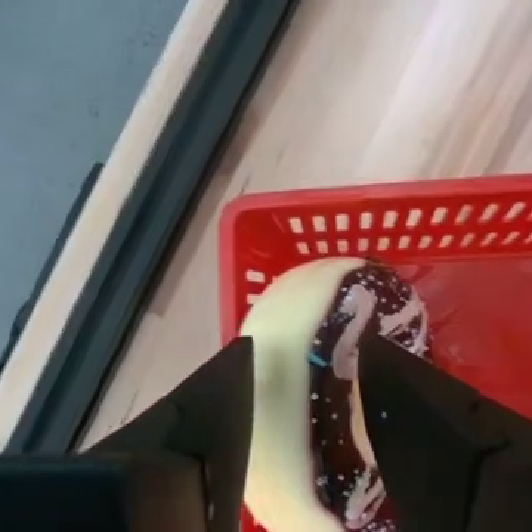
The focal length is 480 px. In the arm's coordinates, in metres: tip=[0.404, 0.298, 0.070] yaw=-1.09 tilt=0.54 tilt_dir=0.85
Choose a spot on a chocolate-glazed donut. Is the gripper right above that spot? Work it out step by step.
Chocolate-glazed donut: at (374, 305)
Going straight down, the gripper lands at: (311, 354)
Error right in the picture ≈ 0.015 m
Error up in the picture ≈ 0.013 m
Picture right, in the arm's axes = (cos(yaw), sin(yaw)) = (cos(-1.09), sin(-1.09)) = (0.462, -0.887)
Picture up, in the arm's axes = (-sin(yaw), cos(yaw)) = (0.887, 0.462)
Move = error right × picture right + error up × picture up = 0.015 × (0.462, -0.887) + 0.013 × (0.887, 0.462) = (0.018, -0.007) m
Target = tip + move = (0.404, 0.298) + (0.018, -0.007) = (0.422, 0.291) m
Length of the move = √(0.018² + (-0.007)²) = 0.019 m
Lined up (within 0.02 m)? 0.019 < 0.02, so yes
